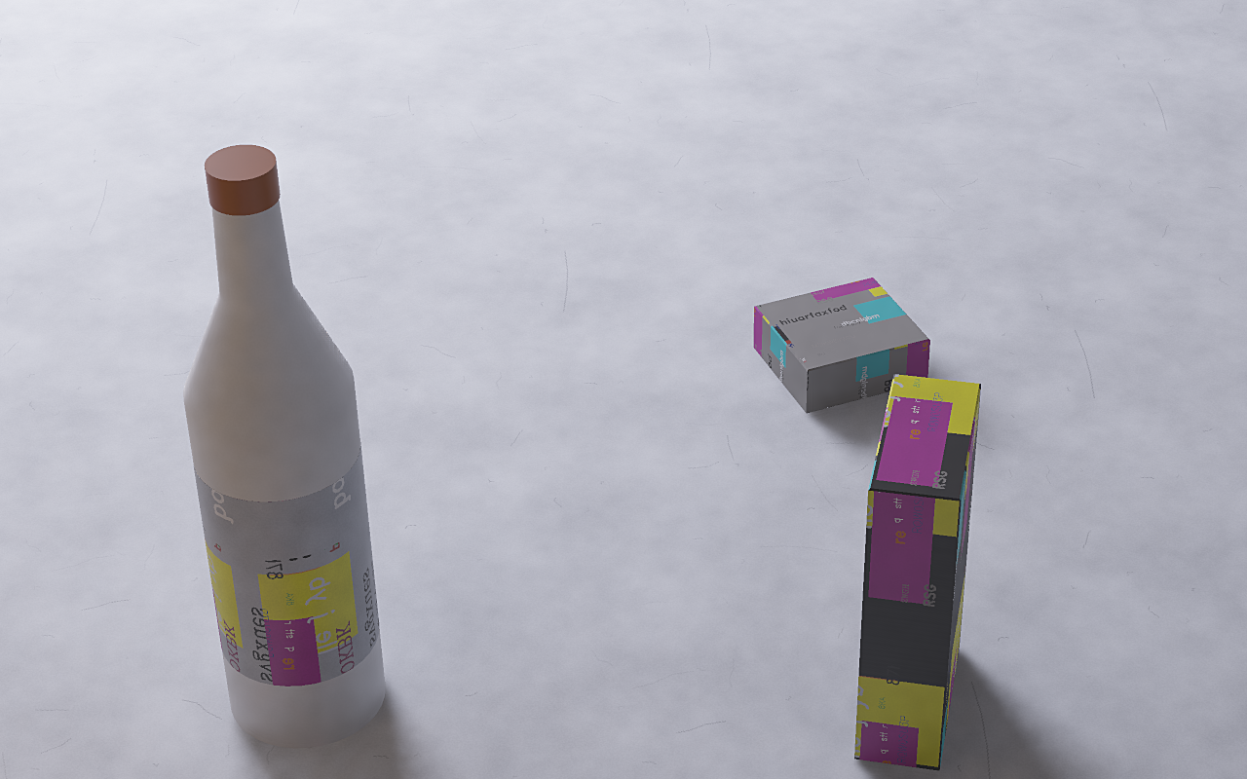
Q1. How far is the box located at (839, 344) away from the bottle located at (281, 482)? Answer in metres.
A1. 0.42 m.

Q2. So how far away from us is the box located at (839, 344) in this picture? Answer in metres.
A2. 1.37 m.

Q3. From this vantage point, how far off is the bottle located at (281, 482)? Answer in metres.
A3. 1.07 m.

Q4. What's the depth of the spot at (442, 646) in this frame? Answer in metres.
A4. 1.22 m.

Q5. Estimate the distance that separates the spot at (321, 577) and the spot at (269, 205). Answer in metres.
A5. 0.19 m.

